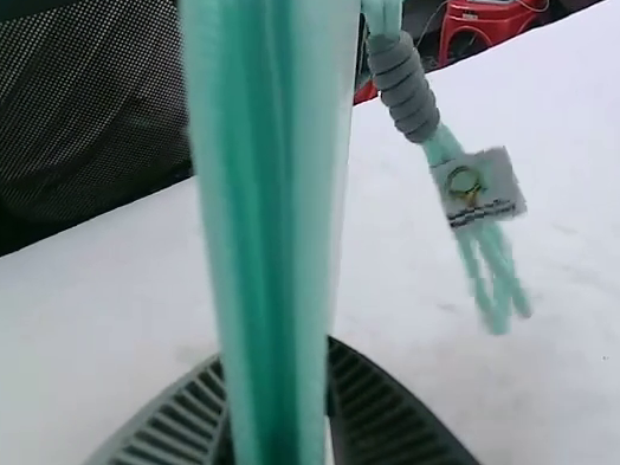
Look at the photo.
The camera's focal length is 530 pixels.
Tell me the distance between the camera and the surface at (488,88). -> Approximately 443 millimeters.
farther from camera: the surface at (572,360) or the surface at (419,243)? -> The surface at (419,243).
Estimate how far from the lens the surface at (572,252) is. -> Approximately 289 millimeters.
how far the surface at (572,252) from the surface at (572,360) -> Approximately 70 millimeters.
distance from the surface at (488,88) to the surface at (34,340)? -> Approximately 387 millimeters.
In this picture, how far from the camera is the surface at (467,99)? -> Approximately 436 millimeters.
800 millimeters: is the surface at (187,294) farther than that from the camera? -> No.
